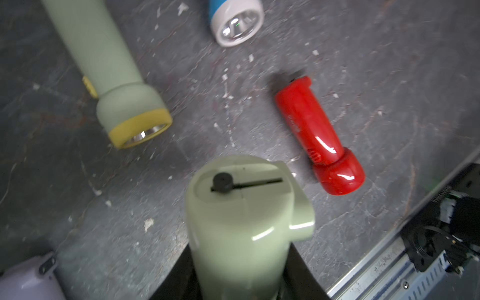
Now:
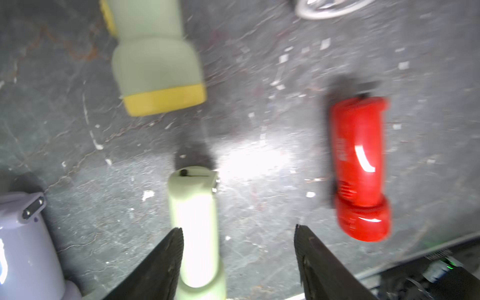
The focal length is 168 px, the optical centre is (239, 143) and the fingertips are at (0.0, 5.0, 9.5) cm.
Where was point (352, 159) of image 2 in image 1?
[304, 128]
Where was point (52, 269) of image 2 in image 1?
out of view
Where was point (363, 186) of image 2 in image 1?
[322, 145]
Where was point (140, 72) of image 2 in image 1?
[118, 112]
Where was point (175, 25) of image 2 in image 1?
[135, 76]
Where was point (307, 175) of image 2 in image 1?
[282, 158]
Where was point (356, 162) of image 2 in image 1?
[308, 128]
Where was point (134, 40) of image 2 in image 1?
[108, 93]
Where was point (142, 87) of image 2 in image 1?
[121, 122]
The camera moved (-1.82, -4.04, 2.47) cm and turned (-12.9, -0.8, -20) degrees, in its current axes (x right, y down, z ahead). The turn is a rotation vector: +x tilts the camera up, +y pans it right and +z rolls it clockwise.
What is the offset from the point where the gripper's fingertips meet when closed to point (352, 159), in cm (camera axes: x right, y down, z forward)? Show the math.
In image 1: (304, 128)
Lens distortion: small
With the camera's turn undone = (304, 128) rotated by (12.9, 0.8, 20) degrees = (317, 114)
Parallax in y = 114 - 159 = -45 px
Pixels from centre = 114 - 143 = -29 px
Depth = (focal length * move down - pixels from centre * move ahead) / parallax = (168 * (-4.04) - (-29) * 2.47) / (-45) = (-678.72 - (-71.63)) / (-45) = -607.09 / (-45) = 13.5 cm
Right of the camera = (x - centre x) * depth / focal length = (352 - 239) * 13.5 / 168 = 9.1 cm
Down from the camera = (y - centre y) * depth / focal length = (159 - 143) * 13.5 / 168 = 1.3 cm
From the fingertips = (right, down, depth) - fingertips = (9.1, 1.3, 13.5) - (0.0, 5.0, 9.5) = (9.1, -3.7, 4.0) cm
Is that point where the fingertips would close? no
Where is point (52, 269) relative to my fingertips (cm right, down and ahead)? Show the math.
In image 1: out of view, so can't triangulate
Estimated depth ≈ 13.7 cm
Right of the camera ≈ -15.3 cm
Down from the camera ≈ 9.6 cm
From the fingertips = (right, down, depth) - fingertips = (-15.3, 9.6, 13.7) - (0.0, 5.0, 9.5) = (-15.3, 4.6, 4.2) cm
Is that point where the fingertips would close? no
